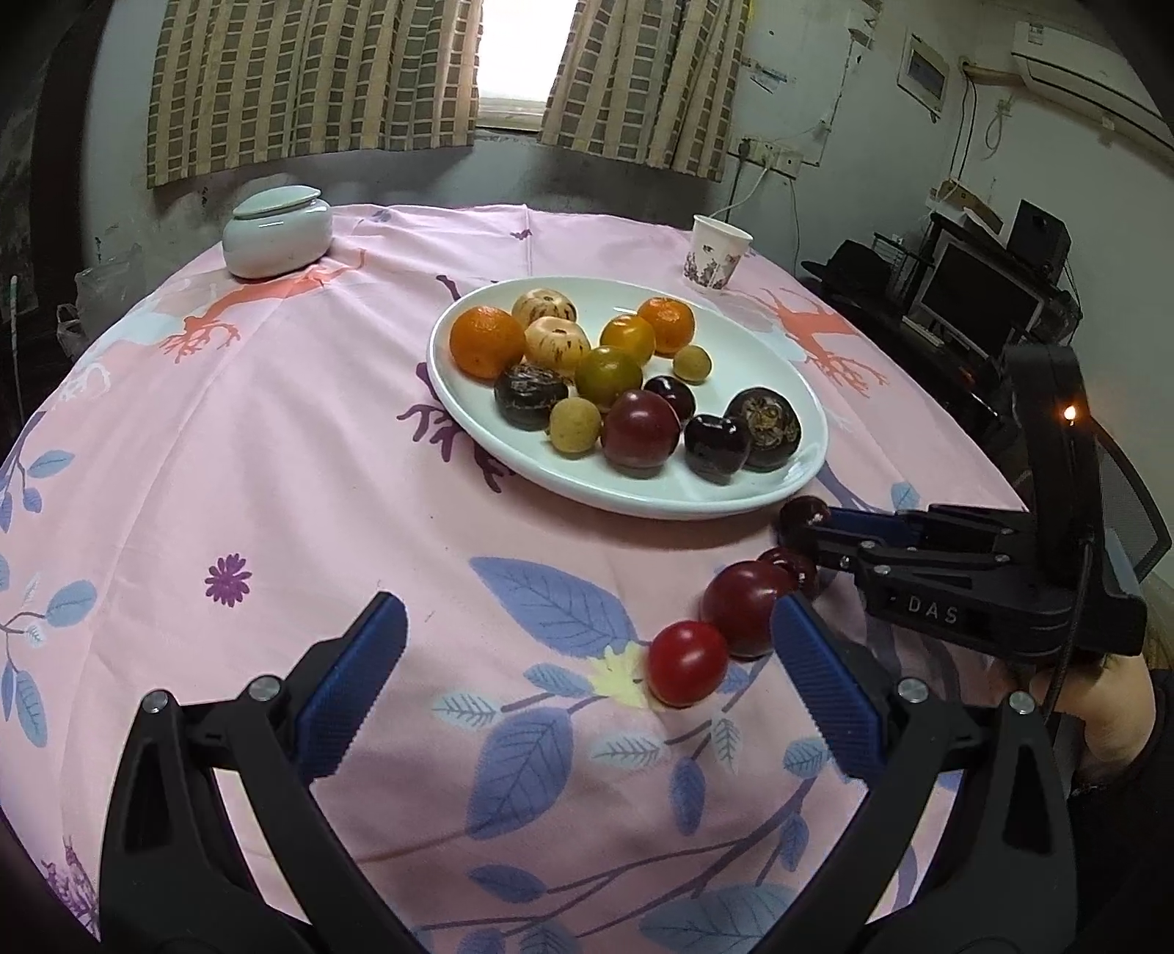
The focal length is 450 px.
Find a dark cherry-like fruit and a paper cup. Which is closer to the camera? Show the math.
Dark cherry-like fruit: pixel (715, 442), depth ≈ 22.3 cm
Paper cup: pixel (719, 246), depth ≈ 44.3 cm
Compare the depths: 22.3 < 44.3
Answer: dark cherry-like fruit
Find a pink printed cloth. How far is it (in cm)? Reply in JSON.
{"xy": [254, 459], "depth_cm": 19.3}
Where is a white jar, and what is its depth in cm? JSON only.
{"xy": [279, 230], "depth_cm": 33.8}
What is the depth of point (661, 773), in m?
0.126
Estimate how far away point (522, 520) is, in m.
0.204
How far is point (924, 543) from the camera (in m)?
0.179
